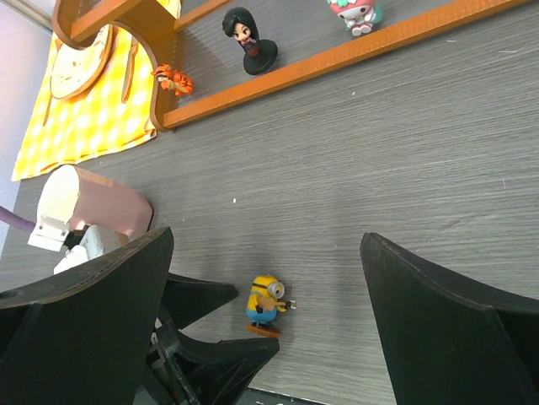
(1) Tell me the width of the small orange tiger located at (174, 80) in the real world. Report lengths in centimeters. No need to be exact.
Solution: around 3 centimeters
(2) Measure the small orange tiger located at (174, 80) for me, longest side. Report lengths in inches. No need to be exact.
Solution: around 2 inches
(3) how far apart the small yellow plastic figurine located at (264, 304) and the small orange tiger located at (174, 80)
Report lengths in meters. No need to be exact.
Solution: around 0.30 meters
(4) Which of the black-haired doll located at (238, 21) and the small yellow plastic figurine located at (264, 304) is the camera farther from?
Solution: the black-haired doll
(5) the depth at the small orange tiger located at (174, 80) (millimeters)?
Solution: around 419 millimeters
